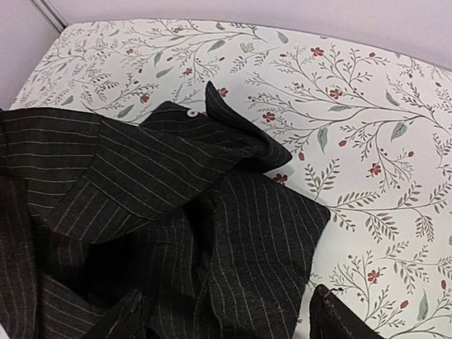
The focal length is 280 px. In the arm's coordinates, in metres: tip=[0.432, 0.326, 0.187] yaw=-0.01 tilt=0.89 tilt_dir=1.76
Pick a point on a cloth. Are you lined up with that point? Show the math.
Cloth: pixel (215, 273)
Spot straight below the gripper: (262, 288)
Offset right in the picture ≈ -0.035 m
Offset up in the picture ≈ 0.014 m
Picture right, in the arm's axes = (cos(yaw), sin(yaw)) = (cos(-0.01), sin(-0.01)) = (1.000, -0.010)
Picture up, in the arm's axes = (-sin(yaw), cos(yaw)) = (0.010, 1.000)
Move = offset right × picture right + offset up × picture up = -0.035 × (1.000, -0.010) + 0.014 × (0.010, 1.000) = (-0.035, 0.014) m
Target = tip + move = (0.432, 0.326) + (-0.035, 0.014) = (0.397, 0.340) m
Distance to move = √((-0.035)² + 0.014²) = 0.038 m
Lined up (within 0.02 m)? 0.038 ≥ 0.02, so no
